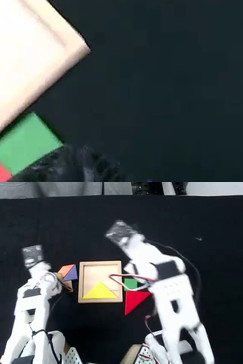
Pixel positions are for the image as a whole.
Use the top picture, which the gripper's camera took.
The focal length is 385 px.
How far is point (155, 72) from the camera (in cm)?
26.8
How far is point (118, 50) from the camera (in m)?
0.261
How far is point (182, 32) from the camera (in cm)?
27.4
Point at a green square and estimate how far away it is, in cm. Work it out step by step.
Pixel: (26, 142)
Edge pixels: (3, 166), (48, 127)
Size in pixels = √((48 − 3)² + (166 − 127)²) = 60 px
True size ≈ 3.6 cm
Depth = focal length × true size ÷ size in pixels = 385 × 3.6 ÷ 60 = 23.1 cm
